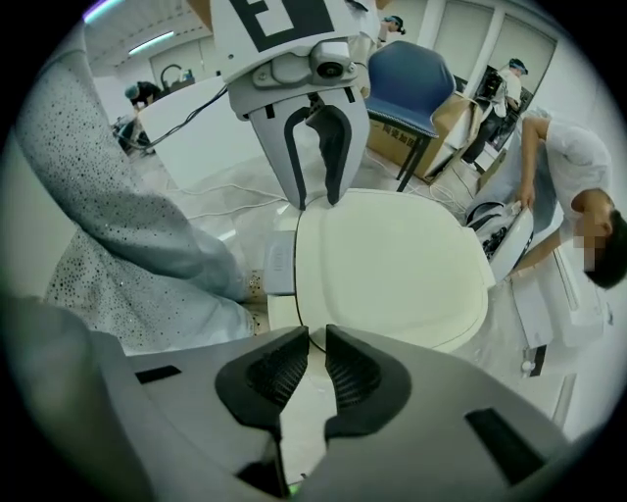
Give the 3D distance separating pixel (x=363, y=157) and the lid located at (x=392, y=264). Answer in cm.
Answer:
121.3 cm
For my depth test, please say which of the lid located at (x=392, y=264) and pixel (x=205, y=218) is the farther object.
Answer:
pixel (x=205, y=218)
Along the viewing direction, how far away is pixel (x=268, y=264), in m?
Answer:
0.135 m
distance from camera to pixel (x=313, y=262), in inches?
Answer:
5.6 in
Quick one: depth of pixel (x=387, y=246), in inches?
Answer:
5.9 in
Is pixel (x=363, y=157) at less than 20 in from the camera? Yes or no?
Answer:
no
